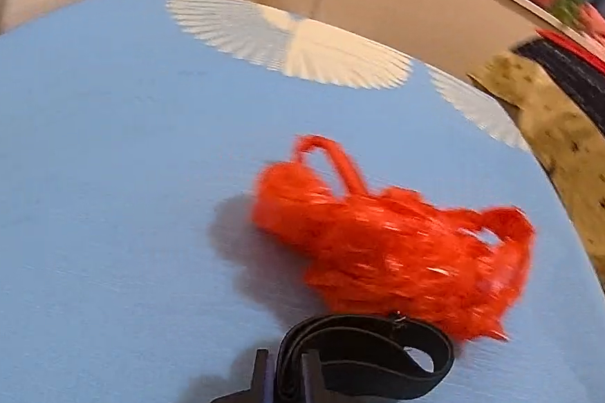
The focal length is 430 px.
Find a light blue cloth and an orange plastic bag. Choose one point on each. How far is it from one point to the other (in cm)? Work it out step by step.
Light blue cloth: pixel (25, 277), depth ≈ 13.3 cm
Orange plastic bag: pixel (386, 252), depth ≈ 14.0 cm
Offset in the image plane ≈ 12.8 cm
Depth offset = 14.0 - 13.3 = 0.7 cm
Distance = √(offset in the image plane² + depth offset²) = √(12.8² + 0.7²) = 12.8 cm
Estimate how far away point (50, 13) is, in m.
0.272
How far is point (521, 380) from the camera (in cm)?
17.4
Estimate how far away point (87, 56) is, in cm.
24.6
